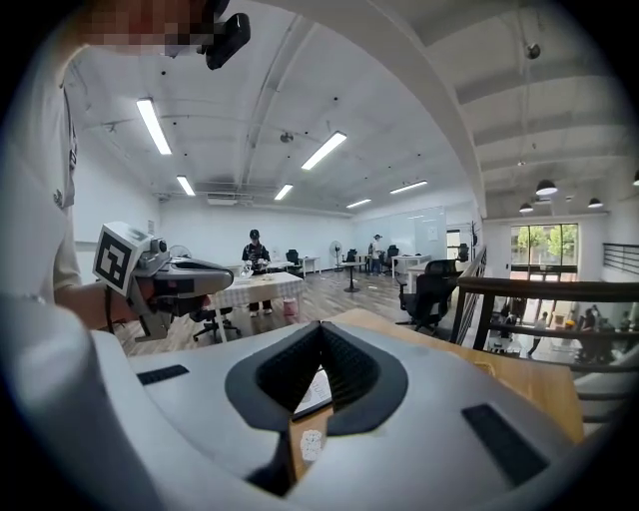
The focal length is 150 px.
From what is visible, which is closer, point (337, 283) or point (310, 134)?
point (310, 134)

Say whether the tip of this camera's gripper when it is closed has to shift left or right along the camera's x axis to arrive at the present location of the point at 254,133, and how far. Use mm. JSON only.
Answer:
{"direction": "left", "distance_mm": 1395}

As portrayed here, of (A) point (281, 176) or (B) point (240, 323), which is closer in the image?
(B) point (240, 323)

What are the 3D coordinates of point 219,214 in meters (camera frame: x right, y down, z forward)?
(-3.800, -1.388, 4.899)

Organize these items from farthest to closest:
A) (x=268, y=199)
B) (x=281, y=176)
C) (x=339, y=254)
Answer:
(x=339, y=254) → (x=268, y=199) → (x=281, y=176)

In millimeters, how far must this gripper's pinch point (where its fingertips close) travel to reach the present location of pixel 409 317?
2878

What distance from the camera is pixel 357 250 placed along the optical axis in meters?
7.79

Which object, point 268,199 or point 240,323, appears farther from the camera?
point 268,199

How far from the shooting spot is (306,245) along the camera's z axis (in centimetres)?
673.1

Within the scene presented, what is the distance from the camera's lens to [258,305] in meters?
2.81

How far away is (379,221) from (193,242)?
7.71 meters

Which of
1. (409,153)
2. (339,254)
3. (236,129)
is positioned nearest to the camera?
(236,129)

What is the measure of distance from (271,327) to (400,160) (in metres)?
5.68

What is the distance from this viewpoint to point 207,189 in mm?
4205

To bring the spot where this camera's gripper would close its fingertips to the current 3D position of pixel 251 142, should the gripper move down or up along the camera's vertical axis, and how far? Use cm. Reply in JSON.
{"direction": "up", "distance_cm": 249.2}

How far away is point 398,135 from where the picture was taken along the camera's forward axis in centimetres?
297.0

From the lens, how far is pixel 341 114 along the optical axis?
2.42 metres

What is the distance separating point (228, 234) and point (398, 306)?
5810 mm

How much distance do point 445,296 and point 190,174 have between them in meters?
6.26

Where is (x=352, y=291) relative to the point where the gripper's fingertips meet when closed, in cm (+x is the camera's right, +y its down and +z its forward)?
(88.3, 108.3, 400.5)

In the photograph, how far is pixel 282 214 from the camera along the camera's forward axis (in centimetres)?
617.8

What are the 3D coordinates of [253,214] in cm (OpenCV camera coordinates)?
(-270.0, -147.5, 556.7)

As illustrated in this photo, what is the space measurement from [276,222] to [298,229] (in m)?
1.01

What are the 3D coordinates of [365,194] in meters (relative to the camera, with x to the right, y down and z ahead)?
(2.179, -2.832, 7.035)

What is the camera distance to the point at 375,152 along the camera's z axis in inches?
149.30

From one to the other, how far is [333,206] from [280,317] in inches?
227.75

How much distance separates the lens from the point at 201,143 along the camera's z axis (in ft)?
7.75
